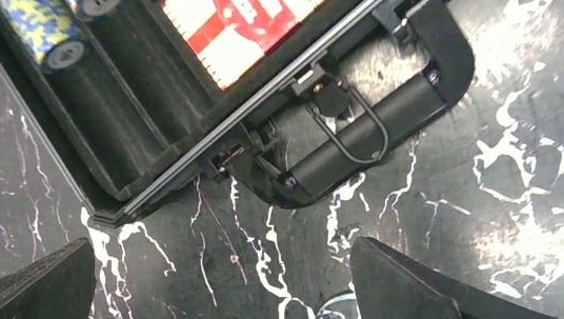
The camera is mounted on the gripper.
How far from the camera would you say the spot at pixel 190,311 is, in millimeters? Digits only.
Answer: 320
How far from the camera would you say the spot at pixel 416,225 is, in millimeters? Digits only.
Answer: 273
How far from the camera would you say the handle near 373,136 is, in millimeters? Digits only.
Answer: 254
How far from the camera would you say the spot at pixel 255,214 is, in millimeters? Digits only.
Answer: 301
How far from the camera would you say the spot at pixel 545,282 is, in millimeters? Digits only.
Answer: 257
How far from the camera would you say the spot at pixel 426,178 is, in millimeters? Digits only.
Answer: 270
